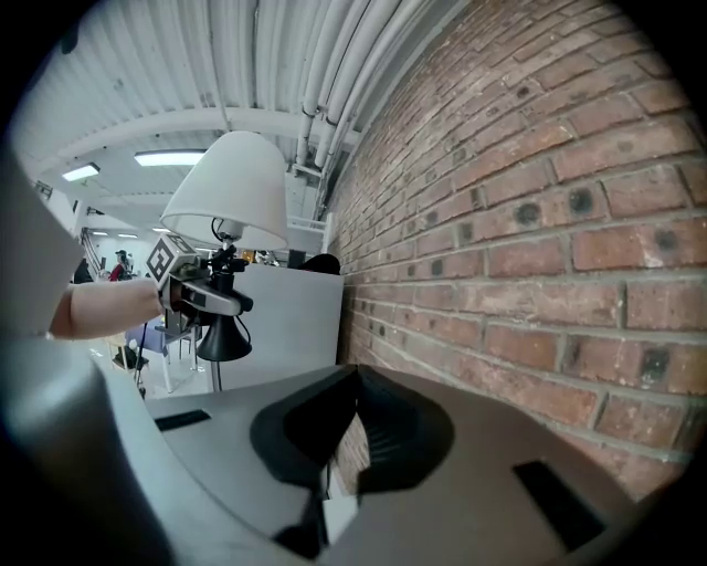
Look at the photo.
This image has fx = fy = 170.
Q1. Along the viewing direction, how far away is the spot at (x=288, y=342) in mm? Format: JSON
A1. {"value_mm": 626}

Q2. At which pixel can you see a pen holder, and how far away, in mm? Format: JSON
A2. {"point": null, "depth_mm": null}

Q3. Find the depth of the lamp at (x=227, y=188). Report lengths in mm. Format: JSON
A3. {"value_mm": 159}

